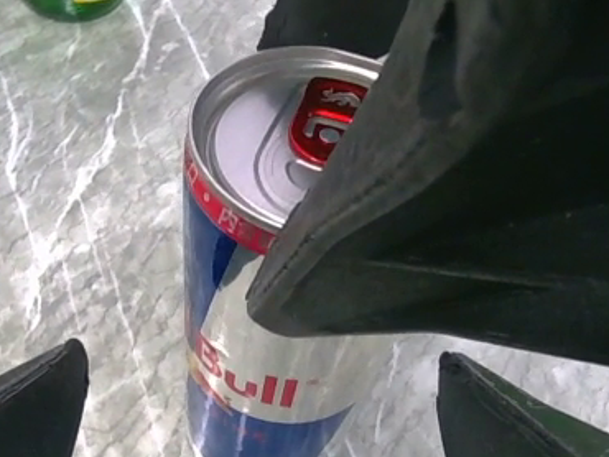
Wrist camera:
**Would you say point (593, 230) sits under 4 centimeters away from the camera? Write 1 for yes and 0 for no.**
0

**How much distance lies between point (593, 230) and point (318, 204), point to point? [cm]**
3.1 centimeters

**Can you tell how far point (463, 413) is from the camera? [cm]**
12.6 centimeters

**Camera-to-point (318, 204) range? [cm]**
7.9 centimeters

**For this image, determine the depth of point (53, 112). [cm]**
31.6 centimeters

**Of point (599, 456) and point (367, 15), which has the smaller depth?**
point (599, 456)

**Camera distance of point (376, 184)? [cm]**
6.1 centimeters

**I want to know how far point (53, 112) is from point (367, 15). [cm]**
23.0 centimeters

